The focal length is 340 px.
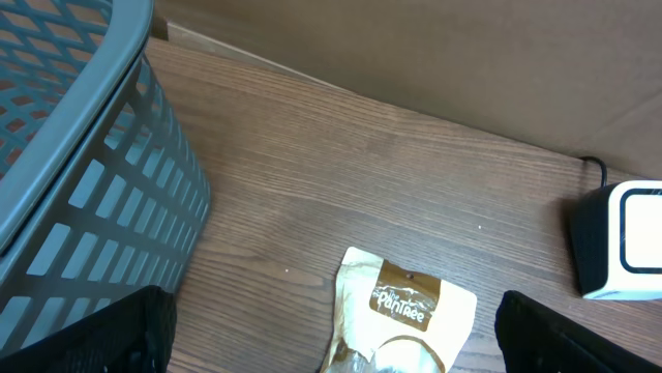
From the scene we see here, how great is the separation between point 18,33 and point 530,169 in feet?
1.859

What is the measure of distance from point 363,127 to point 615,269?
32.0 centimetres

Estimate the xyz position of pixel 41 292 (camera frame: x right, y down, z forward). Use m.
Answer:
(-0.144, 0.052, 0.165)

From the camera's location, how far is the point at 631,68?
31.4 centimetres

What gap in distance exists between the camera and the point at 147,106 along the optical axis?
207mm

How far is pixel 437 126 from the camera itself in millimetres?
465

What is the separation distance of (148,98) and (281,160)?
0.791 feet

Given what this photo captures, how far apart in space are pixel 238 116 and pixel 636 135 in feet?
1.600

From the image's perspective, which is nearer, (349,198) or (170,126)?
(170,126)

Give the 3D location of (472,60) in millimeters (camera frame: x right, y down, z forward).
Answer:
(156, -142, 373)

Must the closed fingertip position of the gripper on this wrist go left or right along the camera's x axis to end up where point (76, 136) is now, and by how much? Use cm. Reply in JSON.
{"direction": "left", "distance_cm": 10.8}

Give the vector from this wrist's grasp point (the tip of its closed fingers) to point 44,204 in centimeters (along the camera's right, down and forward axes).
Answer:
(-11.9, -2.7, 4.4)

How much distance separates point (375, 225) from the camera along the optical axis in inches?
16.28

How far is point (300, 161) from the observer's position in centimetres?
44.2

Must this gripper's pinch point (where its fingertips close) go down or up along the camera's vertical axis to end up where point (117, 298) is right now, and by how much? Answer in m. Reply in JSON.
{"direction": "down", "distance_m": 0.046}

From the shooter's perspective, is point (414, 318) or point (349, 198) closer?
point (414, 318)

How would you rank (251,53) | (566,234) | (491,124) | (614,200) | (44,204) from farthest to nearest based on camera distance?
(251,53), (491,124), (566,234), (614,200), (44,204)

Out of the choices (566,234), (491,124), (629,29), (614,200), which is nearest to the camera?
(629,29)

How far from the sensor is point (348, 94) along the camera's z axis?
481mm

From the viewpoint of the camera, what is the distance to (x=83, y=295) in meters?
0.198

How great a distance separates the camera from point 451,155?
449 mm

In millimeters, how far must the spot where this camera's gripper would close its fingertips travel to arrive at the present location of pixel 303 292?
303

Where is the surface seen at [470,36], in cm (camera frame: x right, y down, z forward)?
(14.4, -15.7, 34.7)

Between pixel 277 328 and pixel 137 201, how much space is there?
216 mm

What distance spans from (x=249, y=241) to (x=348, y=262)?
0.393 ft

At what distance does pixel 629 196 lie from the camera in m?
0.339

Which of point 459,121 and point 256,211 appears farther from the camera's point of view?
point 459,121
